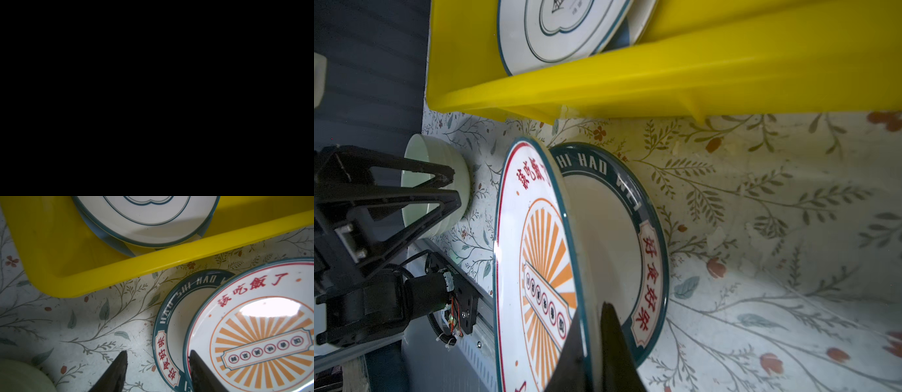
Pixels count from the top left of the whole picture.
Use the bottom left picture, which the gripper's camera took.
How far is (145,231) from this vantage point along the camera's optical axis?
0.138 meters

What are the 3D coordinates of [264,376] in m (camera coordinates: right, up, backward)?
(0.139, -0.100, -0.142)

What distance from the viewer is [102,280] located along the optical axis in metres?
0.074

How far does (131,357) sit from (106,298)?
0.314 ft

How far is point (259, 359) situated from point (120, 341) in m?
0.191

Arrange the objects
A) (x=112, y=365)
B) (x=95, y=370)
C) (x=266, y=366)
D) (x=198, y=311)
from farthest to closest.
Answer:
(x=95, y=370) → (x=266, y=366) → (x=198, y=311) → (x=112, y=365)

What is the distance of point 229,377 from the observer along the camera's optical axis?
0.146m

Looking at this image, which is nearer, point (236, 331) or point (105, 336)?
point (236, 331)

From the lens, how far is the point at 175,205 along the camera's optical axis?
153mm

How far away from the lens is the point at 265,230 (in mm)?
96

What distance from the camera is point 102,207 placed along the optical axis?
5.02 inches

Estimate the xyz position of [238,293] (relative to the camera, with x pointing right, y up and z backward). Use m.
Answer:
(0.088, 0.000, -0.118)

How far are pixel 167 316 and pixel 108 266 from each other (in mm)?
120

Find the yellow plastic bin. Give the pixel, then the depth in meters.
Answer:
(153,263), 0.079 meters

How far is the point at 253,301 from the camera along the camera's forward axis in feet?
0.404

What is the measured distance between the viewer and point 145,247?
0.130 meters

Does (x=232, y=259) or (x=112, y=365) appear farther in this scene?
(x=232, y=259)

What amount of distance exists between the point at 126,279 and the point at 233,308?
4.83 inches
